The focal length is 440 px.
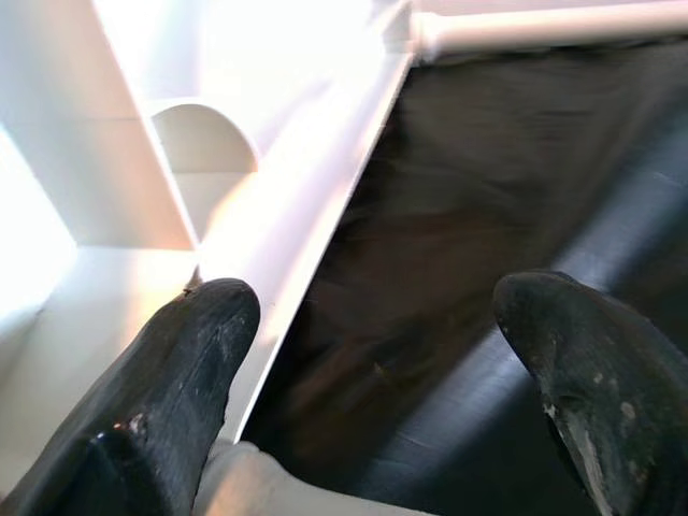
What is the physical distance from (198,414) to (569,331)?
6.4cm

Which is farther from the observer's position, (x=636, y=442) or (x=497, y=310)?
(x=497, y=310)

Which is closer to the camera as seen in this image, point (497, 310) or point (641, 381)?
point (641, 381)

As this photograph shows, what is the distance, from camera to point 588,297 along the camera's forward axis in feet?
0.247

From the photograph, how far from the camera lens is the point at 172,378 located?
0.063 meters

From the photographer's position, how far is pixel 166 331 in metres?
0.069

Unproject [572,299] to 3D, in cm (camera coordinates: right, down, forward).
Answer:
(4.0, 0.8, 7.6)

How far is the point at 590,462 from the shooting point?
0.227ft

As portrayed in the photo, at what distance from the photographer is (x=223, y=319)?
3.18 inches

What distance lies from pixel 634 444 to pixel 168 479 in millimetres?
67

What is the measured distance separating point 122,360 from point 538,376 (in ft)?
0.245

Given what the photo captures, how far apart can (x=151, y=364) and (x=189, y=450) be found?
0.056ft

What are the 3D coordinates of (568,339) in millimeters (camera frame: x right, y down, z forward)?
(38, 15, 74)

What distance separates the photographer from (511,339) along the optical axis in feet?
0.315

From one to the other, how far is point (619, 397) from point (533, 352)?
0.082 ft

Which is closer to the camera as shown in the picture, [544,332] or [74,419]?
[74,419]

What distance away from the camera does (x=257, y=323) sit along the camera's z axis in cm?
10.0

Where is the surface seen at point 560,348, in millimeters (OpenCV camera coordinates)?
(38, 17, 77)

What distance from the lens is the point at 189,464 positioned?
0.070 metres

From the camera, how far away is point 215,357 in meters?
0.077
